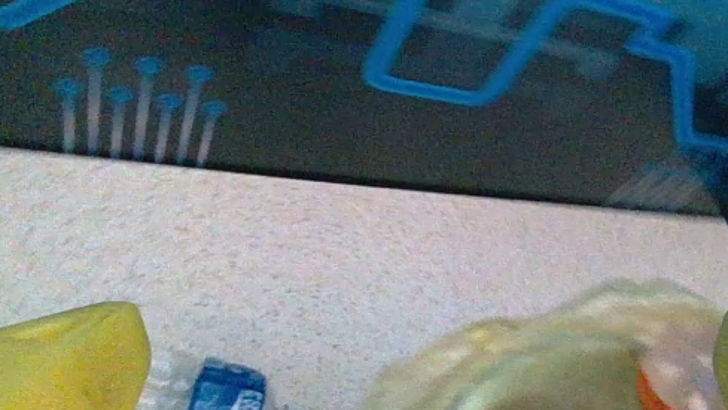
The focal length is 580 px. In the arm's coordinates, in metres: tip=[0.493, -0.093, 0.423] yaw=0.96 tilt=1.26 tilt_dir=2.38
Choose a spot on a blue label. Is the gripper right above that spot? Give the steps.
Blue label: pixel (228, 398)
Spot straight below the gripper: below the picture
Offset right in the picture: about 0.013 m
Offset up in the picture: about 0.087 m
Picture right, in the arm's axes = (cos(yaw), sin(yaw)) = (cos(0.96), sin(0.96)) = (0.574, 0.819)
Picture up, in the arm's axes = (-sin(yaw), cos(yaw)) = (-0.819, 0.574)
Move = offset right * picture right + offset up * picture up = 0.013 * (0.574, 0.819) + 0.087 * (-0.819, 0.574) = (-0.064, 0.061) m
Target = tip + move = (0.493, -0.093) + (-0.064, 0.061) = (0.429, -0.032) m
Distance to move = sqrt((-0.064)^2 + 0.061^2) = 0.088 m
Lined up (within 0.02 m)? 0.088 >= 0.02, so no
